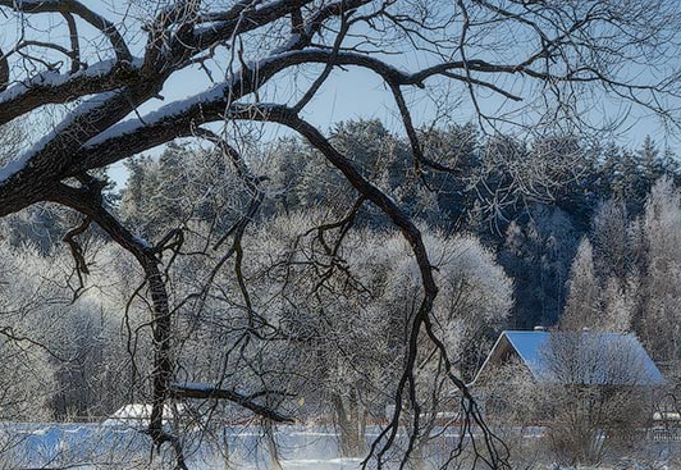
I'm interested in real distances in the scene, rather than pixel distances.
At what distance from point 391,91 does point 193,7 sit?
7.54 ft

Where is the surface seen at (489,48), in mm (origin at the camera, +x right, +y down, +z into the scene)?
(1082, -1372, 8610)

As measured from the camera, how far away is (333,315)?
34.1 feet

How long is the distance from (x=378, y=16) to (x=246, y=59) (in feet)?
5.99

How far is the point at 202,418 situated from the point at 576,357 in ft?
30.1

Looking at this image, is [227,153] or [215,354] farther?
[215,354]

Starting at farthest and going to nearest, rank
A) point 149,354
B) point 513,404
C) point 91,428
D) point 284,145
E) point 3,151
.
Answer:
point 513,404 → point 91,428 → point 3,151 → point 149,354 → point 284,145

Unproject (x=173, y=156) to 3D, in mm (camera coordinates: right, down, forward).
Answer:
(-1856, -869, 12303)

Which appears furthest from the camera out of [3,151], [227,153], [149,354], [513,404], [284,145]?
[513,404]

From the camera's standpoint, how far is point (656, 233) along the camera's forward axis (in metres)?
19.2

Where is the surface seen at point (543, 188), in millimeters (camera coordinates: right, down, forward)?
(1600, -354, 9236)

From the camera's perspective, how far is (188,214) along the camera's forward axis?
10081 millimetres

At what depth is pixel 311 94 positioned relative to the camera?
24.9ft

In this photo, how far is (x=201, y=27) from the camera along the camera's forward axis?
753 cm

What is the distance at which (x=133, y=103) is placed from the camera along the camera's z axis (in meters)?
7.60

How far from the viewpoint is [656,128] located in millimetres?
8861

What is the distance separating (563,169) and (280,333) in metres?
2.73

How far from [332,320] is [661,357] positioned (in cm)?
1274

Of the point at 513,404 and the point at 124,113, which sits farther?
the point at 513,404

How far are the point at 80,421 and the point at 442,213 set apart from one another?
6038 mm

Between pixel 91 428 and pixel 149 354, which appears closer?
pixel 149 354

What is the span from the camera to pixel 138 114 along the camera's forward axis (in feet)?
25.6

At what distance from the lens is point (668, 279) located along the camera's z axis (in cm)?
2046
